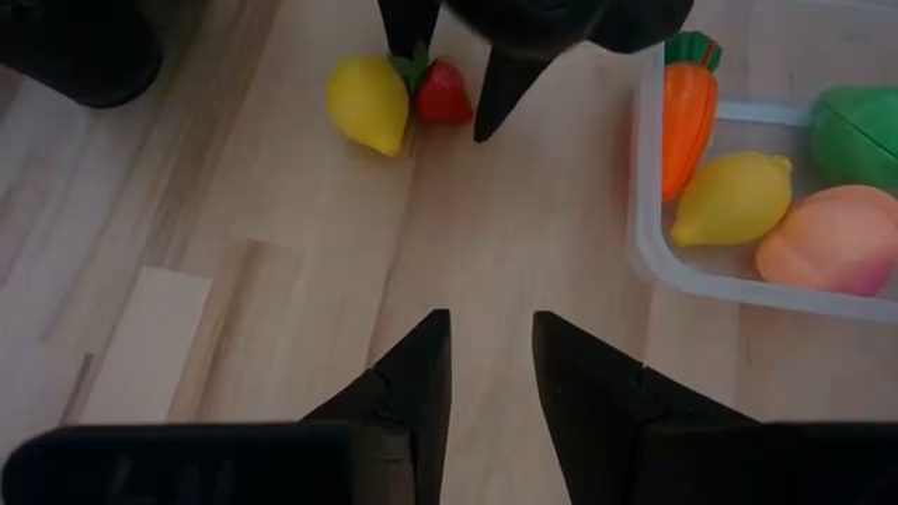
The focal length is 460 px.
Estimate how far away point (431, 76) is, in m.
0.251
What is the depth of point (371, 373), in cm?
7.3
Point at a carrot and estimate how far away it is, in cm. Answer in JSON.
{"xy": [693, 51], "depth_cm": 23.7}
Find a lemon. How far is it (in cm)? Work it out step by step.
Position in the image: (366, 86)
Endpoints: (367, 56), (367, 146)
Apparent span = 146 - 56 = 90 px
Actual span ≈ 4.7 cm
Distance from the camera = focal length * actual span / apparent span = 460 * 4.7 / 90 = 24.0 cm
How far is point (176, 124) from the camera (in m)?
0.276
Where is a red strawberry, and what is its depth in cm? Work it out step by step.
Position in the image: (441, 100)
Endpoints: (443, 122), (445, 61)
Apparent span = sqrt((445 - 443)^2 + (122 - 61)^2) = 61 px
Actual span ≈ 3.2 cm
Distance from the camera = focal length * actual span / apparent span = 460 * 3.2 / 61 = 24.1 cm
